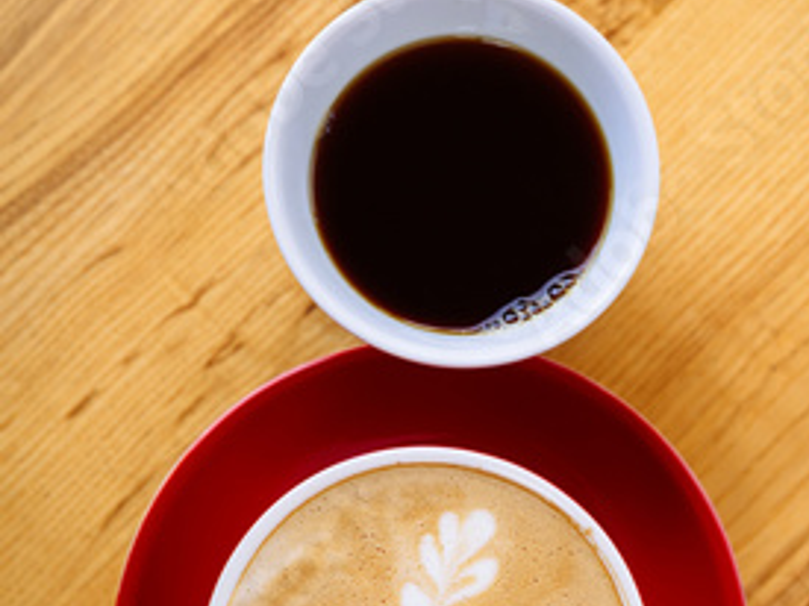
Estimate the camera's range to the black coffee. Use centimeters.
40.9
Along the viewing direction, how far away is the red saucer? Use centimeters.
41.0
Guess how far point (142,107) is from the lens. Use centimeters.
42.5
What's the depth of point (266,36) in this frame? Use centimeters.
42.3
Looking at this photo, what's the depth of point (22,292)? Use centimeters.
42.6
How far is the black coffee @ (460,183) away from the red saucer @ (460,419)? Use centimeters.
5.5
